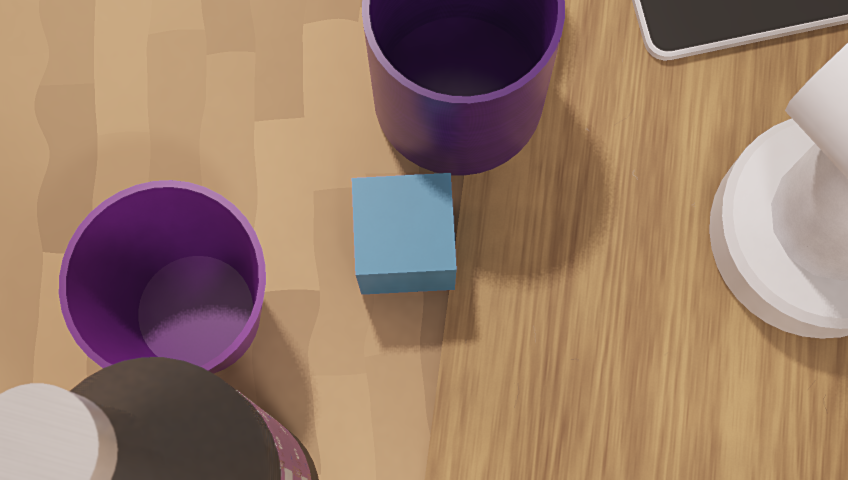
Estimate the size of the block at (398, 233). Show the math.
True span ≈ 4.4 cm
Opposite edges: (354, 236), (453, 231)
Span in pixels = √((453 - 354)² + (236 - 231)²) = 99 px
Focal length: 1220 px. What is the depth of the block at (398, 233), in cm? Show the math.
Distance from the camera = focal length · true span / span in pixels = 1220 · 4.4 / 99 = 54.2 cm
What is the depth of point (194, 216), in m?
0.550
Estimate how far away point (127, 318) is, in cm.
57.2
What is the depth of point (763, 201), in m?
0.562
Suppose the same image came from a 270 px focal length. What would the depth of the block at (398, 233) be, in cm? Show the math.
Distance from the camera = focal length · true span / span in pixels = 270 · 4.4 / 99 = 12.0 cm
